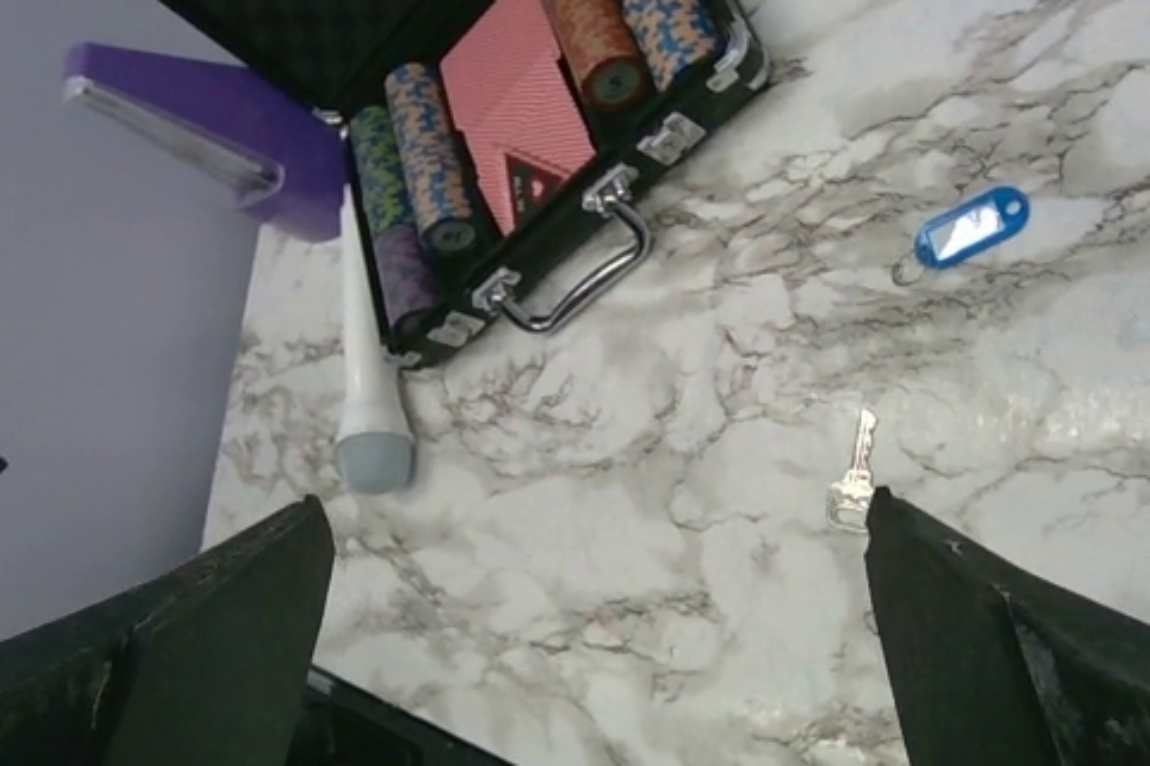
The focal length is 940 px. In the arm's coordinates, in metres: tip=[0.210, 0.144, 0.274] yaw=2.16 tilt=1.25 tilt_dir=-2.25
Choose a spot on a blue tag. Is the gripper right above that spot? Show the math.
Blue tag: at (996, 215)
Spot straight below the gripper: (1091, 589)
Gap right in the picture ≈ -0.016 m
Gap up in the picture ≈ 0.152 m
Picture right, in the arm's axes = (cos(yaw), sin(yaw)) = (cos(2.16), sin(2.16)) = (-0.556, 0.831)
Picture up, in the arm's axes = (-sin(yaw), cos(yaw)) = (-0.831, -0.556)
Move = gap right · picture right + gap up · picture up = -0.016 · (-0.556, 0.831) + 0.152 · (-0.831, -0.556) = (-0.117, -0.098) m
Target = tip + move = (0.210, 0.144) + (-0.117, -0.098) = (0.093, 0.046) m
Distance to move = √((-0.117)² + (-0.098)²) = 0.153 m
Lined up (within 0.02 m)? 0.153 ≥ 0.02, so no
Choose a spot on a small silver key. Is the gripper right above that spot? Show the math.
Small silver key: at (852, 490)
Spot straight below the gripper: (1091, 589)
Gap right in the picture ≈ -0.093 m
Gap up in the picture ≈ 0.048 m
Picture right, in the arm's axes = (cos(yaw), sin(yaw)) = (cos(2.16), sin(2.16)) = (-0.556, 0.831)
Picture up, in the arm's axes = (-sin(yaw), cos(yaw)) = (-0.831, -0.556)
Move = gap right · picture right + gap up · picture up = -0.093 · (-0.556, 0.831) + 0.048 · (-0.831, -0.556) = (0.012, -0.104) m
Target = tip + move = (0.210, 0.144) + (0.012, -0.104) = (0.222, 0.040) m
Distance to move = √(0.012² + (-0.104)²) = 0.105 m
Lined up (within 0.02 m)? 0.105 ≥ 0.02, so no
